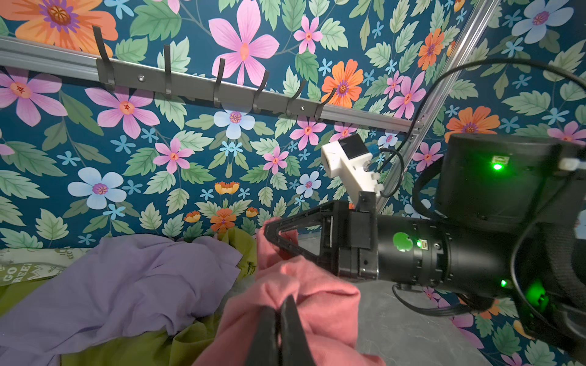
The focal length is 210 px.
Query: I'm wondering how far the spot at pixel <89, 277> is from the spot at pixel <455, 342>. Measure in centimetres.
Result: roughly 83.9 cm
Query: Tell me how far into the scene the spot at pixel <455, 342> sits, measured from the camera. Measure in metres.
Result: roughly 0.529 m
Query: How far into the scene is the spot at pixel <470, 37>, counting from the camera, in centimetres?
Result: roughly 52.8 cm
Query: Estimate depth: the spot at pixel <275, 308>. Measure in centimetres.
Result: roughly 7.8 cm
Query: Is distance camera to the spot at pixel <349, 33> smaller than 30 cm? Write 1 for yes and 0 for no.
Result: 0
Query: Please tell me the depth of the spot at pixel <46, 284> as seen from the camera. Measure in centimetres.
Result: roughly 33.1 cm
